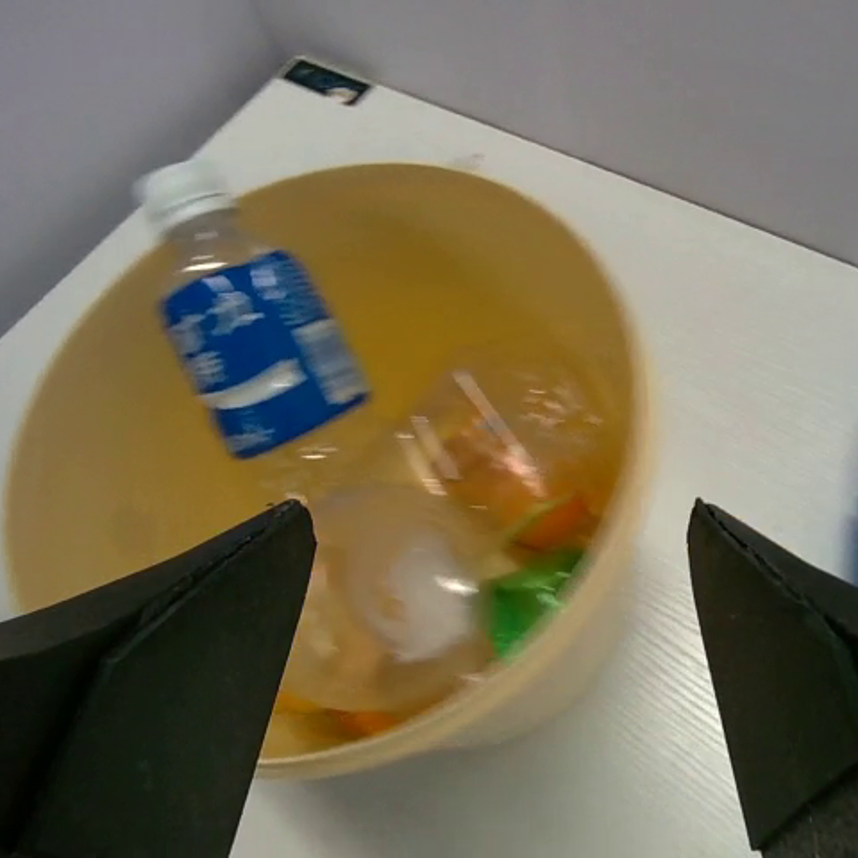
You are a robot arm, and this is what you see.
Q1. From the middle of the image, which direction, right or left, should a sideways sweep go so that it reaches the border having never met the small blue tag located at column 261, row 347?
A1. right

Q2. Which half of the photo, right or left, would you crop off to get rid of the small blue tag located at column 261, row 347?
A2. left

